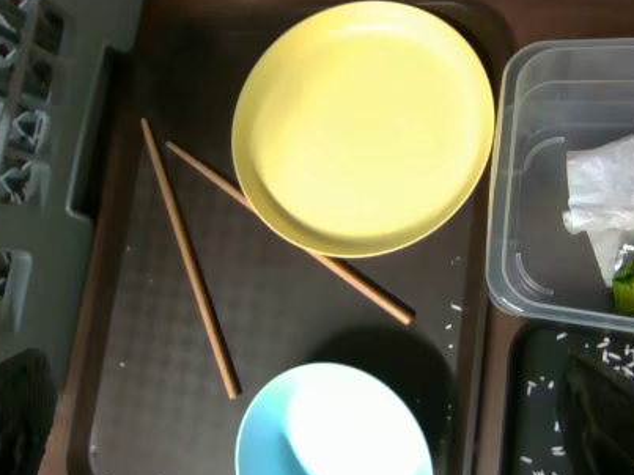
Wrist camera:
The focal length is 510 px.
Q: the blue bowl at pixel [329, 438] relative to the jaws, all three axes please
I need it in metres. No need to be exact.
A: Right: 0.02 m / down: 0.21 m / forward: 0.17 m
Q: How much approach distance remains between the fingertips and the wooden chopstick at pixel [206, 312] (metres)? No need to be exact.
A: About 0.25 m
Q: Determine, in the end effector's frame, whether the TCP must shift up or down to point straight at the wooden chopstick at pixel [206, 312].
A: Down
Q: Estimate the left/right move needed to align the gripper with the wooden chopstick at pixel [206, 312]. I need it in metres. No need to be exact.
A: Left: 0.07 m
